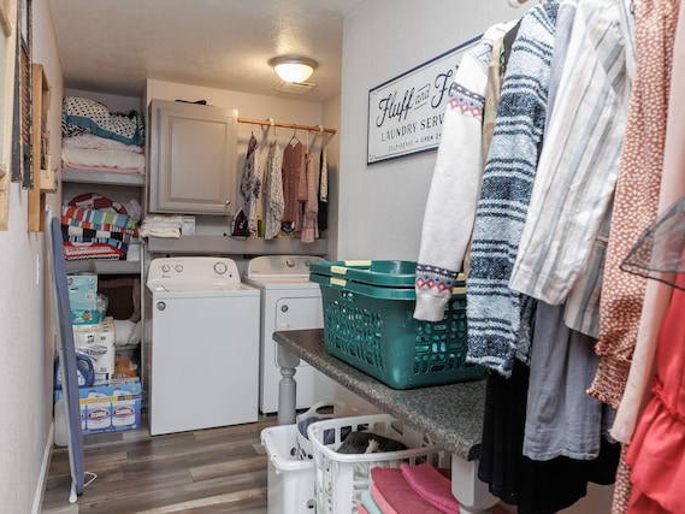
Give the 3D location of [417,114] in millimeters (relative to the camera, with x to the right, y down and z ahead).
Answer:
(289, -549, 1995)

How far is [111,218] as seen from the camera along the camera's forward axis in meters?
3.94

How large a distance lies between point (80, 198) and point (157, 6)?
6.52 feet

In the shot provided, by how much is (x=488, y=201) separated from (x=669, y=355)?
417 mm

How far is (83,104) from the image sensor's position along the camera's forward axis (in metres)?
3.84

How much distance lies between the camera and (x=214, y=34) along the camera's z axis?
9.86ft

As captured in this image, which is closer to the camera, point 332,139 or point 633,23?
point 633,23

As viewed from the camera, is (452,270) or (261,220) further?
(261,220)

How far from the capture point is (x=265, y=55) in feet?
11.0

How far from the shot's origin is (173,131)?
3751mm

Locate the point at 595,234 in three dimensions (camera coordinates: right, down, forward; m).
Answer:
(0.37, -0.03, 0.76)

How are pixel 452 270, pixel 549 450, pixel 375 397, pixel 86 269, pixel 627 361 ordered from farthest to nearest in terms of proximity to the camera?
1. pixel 86 269
2. pixel 375 397
3. pixel 452 270
4. pixel 549 450
5. pixel 627 361

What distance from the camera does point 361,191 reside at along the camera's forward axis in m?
2.42

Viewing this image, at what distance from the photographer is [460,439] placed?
105 centimetres

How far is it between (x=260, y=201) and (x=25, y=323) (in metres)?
2.31

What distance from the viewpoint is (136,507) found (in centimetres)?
234

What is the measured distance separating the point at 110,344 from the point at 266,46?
82.3 inches

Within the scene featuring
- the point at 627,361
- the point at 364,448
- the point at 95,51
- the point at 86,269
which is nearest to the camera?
the point at 627,361

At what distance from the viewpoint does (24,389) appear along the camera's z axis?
6.16ft

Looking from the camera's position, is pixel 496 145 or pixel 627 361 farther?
pixel 496 145

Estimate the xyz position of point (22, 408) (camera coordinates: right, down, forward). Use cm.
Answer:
(-110, 52, 179)

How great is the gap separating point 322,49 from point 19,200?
6.61ft

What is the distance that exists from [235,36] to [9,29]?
2063 millimetres
